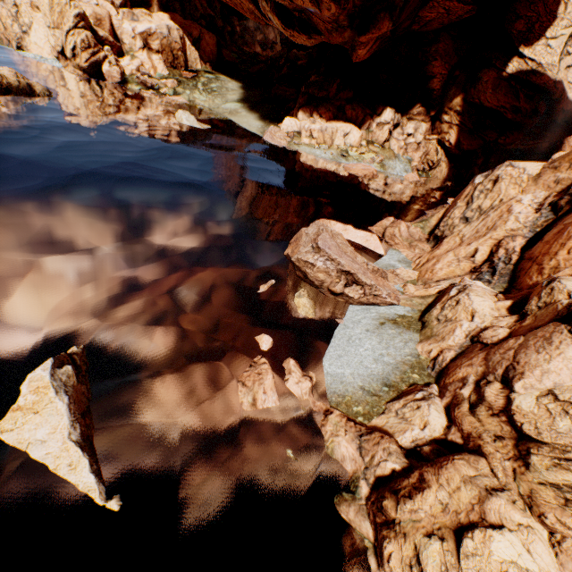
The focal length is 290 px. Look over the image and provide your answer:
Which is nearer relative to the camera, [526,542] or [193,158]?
[526,542]

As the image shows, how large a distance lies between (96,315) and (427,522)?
1002 cm

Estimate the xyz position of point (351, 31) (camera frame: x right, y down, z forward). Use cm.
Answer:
(715, -2767, 3112)

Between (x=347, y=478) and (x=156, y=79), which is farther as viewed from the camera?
(x=156, y=79)

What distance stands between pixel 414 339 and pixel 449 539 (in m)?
6.50

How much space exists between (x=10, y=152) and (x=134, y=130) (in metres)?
10.8

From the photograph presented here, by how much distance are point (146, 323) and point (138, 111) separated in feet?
103

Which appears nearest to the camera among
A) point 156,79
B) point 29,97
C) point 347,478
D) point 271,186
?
point 347,478

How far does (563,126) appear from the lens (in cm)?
4141

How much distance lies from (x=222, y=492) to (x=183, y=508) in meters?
0.80

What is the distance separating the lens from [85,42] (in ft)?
116

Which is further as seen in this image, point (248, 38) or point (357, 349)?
point (248, 38)

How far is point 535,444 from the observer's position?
18.9 feet

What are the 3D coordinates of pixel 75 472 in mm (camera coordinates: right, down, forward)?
(-4283, 3792, 5820)

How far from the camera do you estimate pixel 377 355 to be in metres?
10.2

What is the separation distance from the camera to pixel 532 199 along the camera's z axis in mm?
13164

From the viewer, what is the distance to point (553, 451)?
548 cm

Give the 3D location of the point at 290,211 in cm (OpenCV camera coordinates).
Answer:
(33, -508, 1947)

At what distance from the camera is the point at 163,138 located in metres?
25.2

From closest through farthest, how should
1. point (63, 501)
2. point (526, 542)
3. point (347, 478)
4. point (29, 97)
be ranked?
point (526, 542) → point (63, 501) → point (347, 478) → point (29, 97)

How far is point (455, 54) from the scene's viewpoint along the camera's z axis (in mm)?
36844

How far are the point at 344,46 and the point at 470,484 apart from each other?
43.6 m

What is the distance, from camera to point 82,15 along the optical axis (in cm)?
3484
